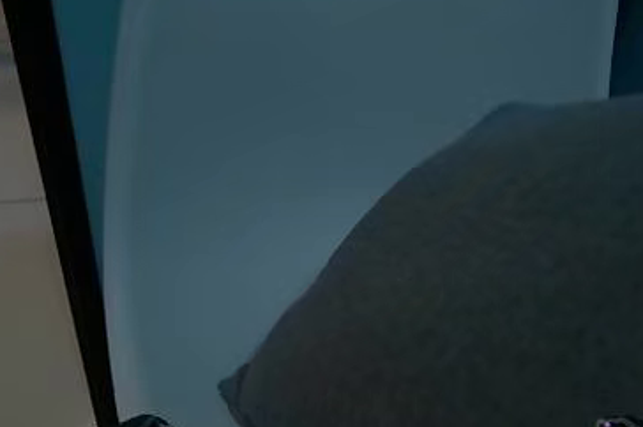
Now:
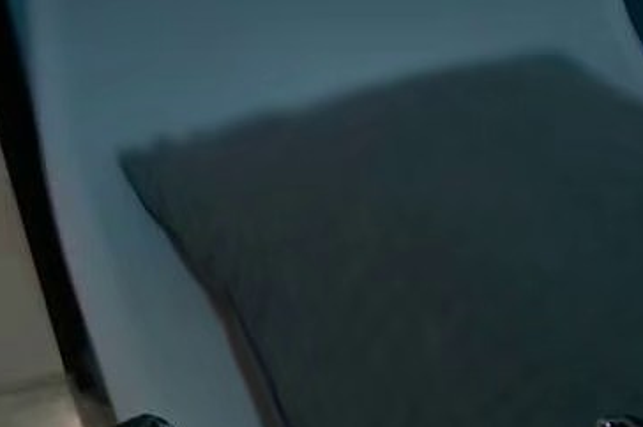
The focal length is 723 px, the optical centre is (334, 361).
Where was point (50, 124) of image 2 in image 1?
[111, 322]
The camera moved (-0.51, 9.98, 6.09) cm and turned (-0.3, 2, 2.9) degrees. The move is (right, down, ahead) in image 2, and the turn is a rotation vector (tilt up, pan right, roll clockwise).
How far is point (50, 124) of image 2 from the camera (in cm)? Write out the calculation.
Same point in image 1: (111, 322)
Lens distortion: small
Without the rotation = (111, 322) rotated by (0.3, -2, -2.9) degrees = (81, 330)
Disparity in y = 330 - 124 = 206 px
Pixels from centre = 330 - 361 = -31 px
Depth = (focal length × move down - pixels from centre × move ahead) / disparity = (723 × 9.98 - (-31) × 6.09) / 206 = (7215.54 - (-188.79)) / 206 = 7404.33 / 206 = 35.9 cm
